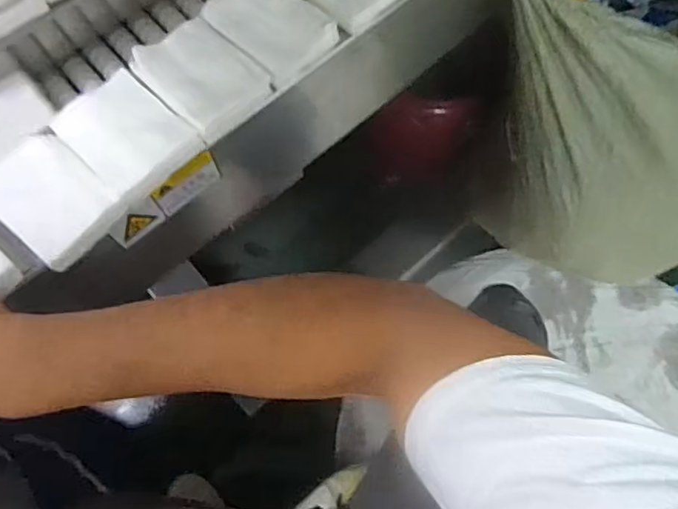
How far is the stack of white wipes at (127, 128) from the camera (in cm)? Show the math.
Opposite edges: (84, 92), (168, 177)
Real span ~ 9.4 cm
Apparent span = sqrt((168 - 84)**2 + (177 - 92)**2) = 120 px
Focal length ~ 580 px
Depth = focal length * real span / apparent span = 580 * 9.4 / 120 = 45.4 cm
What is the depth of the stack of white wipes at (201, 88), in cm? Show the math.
Opposite edges: (138, 46), (233, 130)
Real span ~ 10.5 cm
Apparent span = sqrt((233 - 138)**2 + (130 - 46)**2) = 127 px
Depth = focal length * real span / apparent span = 580 * 10.5 / 127 = 48.0 cm
